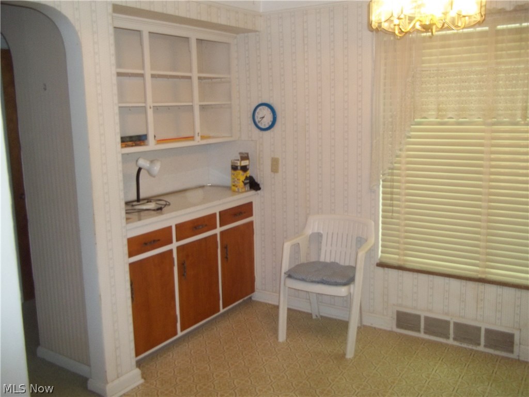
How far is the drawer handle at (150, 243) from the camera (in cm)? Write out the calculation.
Opposite edges: (143, 245), (160, 240)
True size ≈ 10.5 cm
Size in the image = √((160 − 143)² + (245 − 240)²) = 18 px
Focal length ≈ 490 px
Distance = focal length × true size ÷ size in the image = 490 × 10.5 ÷ 18 = 285.8 cm
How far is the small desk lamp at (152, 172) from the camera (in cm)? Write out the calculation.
Opposite edges: (148, 160), (142, 208)
True size ≈ 33.0 cm
Size in the image = √((148 − 142)² + (208 − 160)²) = 48 px
Distance = focal length × true size ÷ size in the image = 490 × 33.0 ÷ 48 = 336.9 cm
